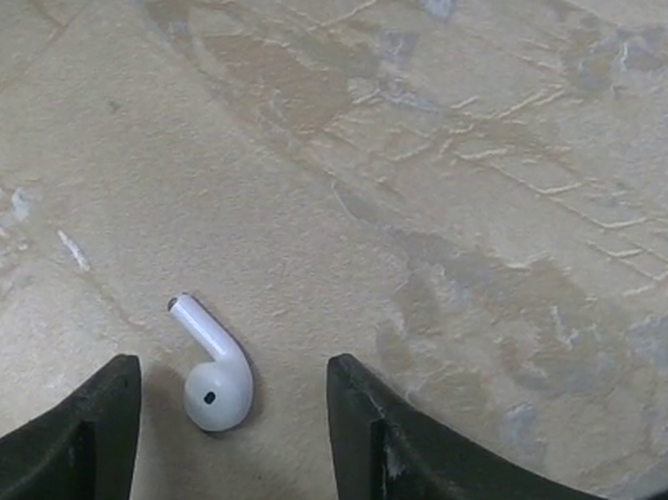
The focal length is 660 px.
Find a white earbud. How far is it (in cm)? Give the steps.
Location: (212, 374)
Edge pixels: (205, 309), (225, 431)
Size in the image = sqrt((225 - 205)**2 + (431 - 309)**2) = 124 px
Actual size ~ 2.9 cm
Depth = focal length * actual size / size in the image = 660 * 2.9 / 124 = 15.4 cm
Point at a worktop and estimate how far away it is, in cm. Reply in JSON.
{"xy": [495, 137], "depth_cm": 16.1}
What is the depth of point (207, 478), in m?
0.152
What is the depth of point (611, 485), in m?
0.144
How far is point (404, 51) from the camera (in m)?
0.168
